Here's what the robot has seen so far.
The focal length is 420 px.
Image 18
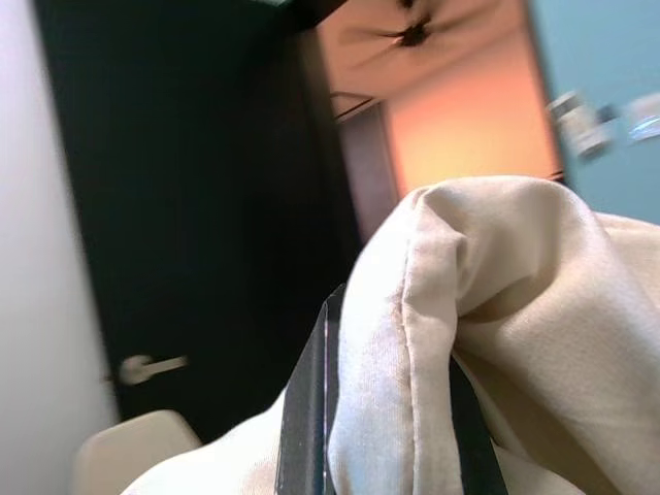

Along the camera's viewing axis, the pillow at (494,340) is 8.2 cm out.
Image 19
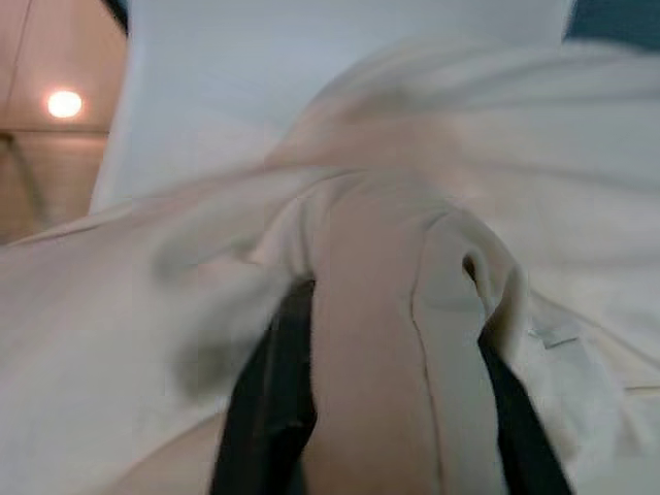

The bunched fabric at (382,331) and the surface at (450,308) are 1.3 cm apart.
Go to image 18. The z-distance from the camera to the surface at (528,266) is 7.9 cm.
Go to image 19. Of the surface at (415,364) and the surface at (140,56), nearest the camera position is the surface at (415,364).
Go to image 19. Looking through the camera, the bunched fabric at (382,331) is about 6.4 cm away.
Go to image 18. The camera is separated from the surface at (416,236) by 7.1 cm.
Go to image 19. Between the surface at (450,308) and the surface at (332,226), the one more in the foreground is the surface at (450,308).
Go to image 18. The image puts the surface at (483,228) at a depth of 7.8 cm.
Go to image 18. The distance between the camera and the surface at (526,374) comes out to 7.7 cm.
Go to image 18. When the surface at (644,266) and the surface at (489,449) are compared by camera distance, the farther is the surface at (644,266).
